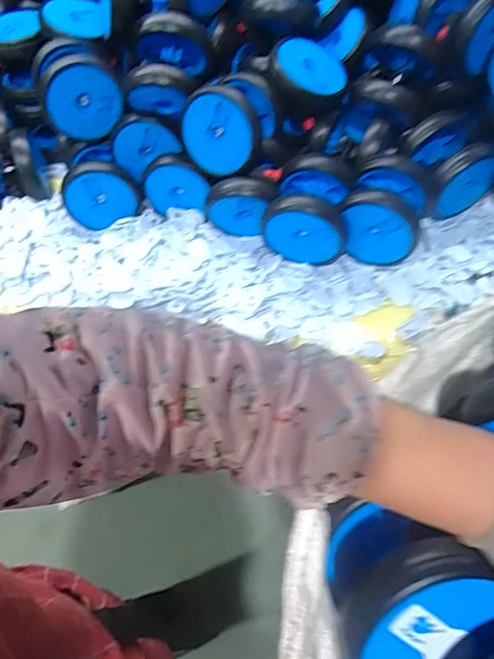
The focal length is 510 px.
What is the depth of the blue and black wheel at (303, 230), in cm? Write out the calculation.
Edges: (262, 231), (345, 231)
Actual size ≈ 12.7 cm
Apparent size = 345 − 262 = 83 px
Distance = focal length × actual size ÷ apparent size = 510 × 12.7 ÷ 83 = 78.0 cm
